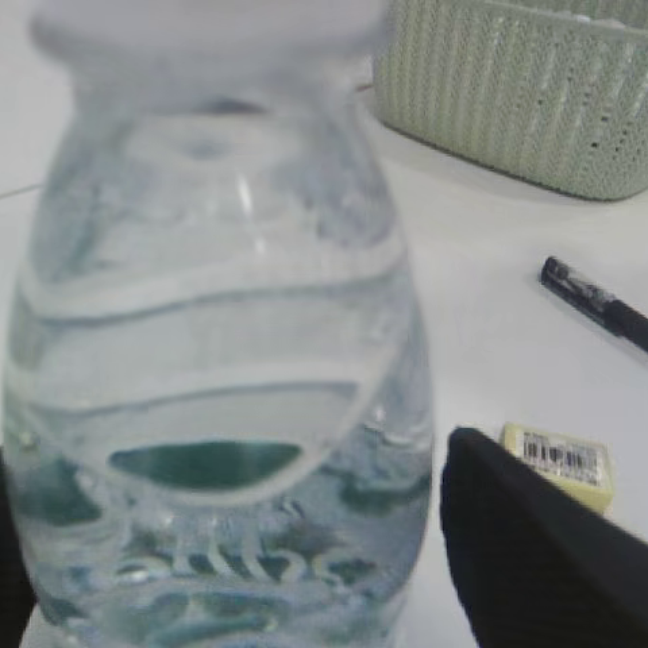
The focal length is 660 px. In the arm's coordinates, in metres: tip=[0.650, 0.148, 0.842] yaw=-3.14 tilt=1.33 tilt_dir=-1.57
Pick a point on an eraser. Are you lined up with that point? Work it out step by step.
Eraser: at (575, 465)
Where the gripper would land if it went straight down: below the image
Offset right in the image ≈ 0.110 m
Offset up in the image ≈ 0.070 m
Image right, in the arm's axes = (cos(yaw), sin(yaw)) = (cos(-3.14), sin(-3.14)) = (-1.000, -0.002)
Image up, in the arm's axes = (-sin(yaw), cos(yaw)) = (0.002, -1.000)
Move = offset right × image right + offset up × image up = 0.110 × (-1.000, -0.002) + 0.070 × (0.002, -1.000) = (-0.110, -0.070) m
Goal = tip + move = (0.650, 0.148) + (-0.110, -0.070) = (0.540, 0.078) m
Length of the move = √((-0.110)² + (-0.070)²) = 0.130 m
Lined up (within 0.02 m)? 0.130 ≥ 0.02, so no
